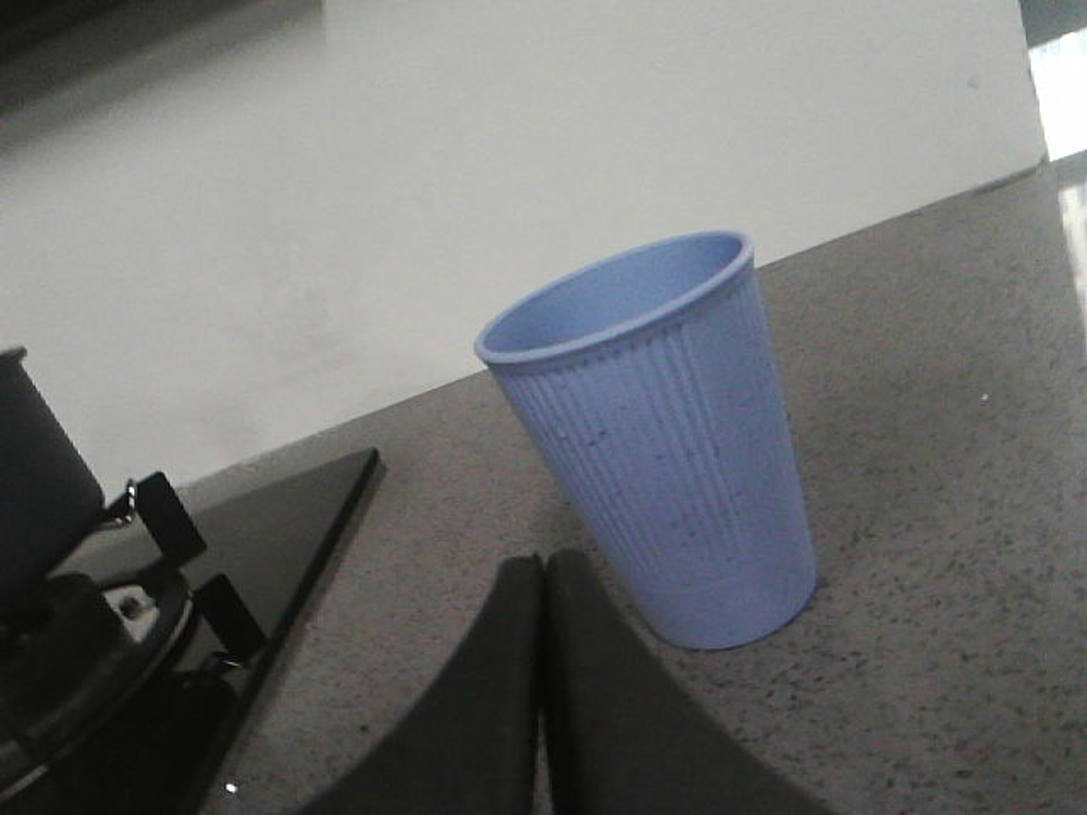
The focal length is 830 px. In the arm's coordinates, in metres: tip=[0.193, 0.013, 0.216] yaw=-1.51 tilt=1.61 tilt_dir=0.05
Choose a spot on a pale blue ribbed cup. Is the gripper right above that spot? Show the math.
Pale blue ribbed cup: pixel (654, 442)
Spot straight below the gripper: below the image
Offset right in the image ~ 0.020 m
Offset up in the image ~ 0.089 m
Image right, in the arm's axes = (cos(yaw), sin(yaw)) = (cos(-1.51), sin(-1.51)) = (0.061, -0.998)
Image up, in the arm's axes = (-sin(yaw), cos(yaw)) = (0.998, 0.061)
Move = offset right * image right + offset up * image up = 0.020 * (0.061, -0.998) + 0.089 * (0.998, 0.061) = (0.090, -0.015) m
New position = tip + move = (0.193, 0.013) + (0.090, -0.015) = (0.283, -0.002) m
Distance to move = sqrt(0.090**2 + (-0.015)**2) = 0.091 m
Lined up (within 0.02 m)? 0.091 >= 0.02, so no
